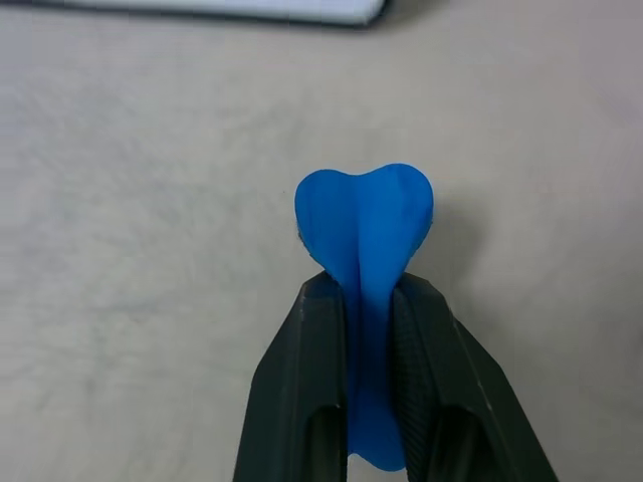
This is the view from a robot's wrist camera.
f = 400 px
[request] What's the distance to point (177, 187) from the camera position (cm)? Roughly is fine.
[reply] 14
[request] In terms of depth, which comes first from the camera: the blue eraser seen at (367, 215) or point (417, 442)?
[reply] point (417, 442)
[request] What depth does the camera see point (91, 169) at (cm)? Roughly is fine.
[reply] 14
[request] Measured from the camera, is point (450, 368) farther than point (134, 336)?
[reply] no
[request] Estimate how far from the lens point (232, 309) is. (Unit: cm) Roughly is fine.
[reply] 13
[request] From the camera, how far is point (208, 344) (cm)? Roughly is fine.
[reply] 12
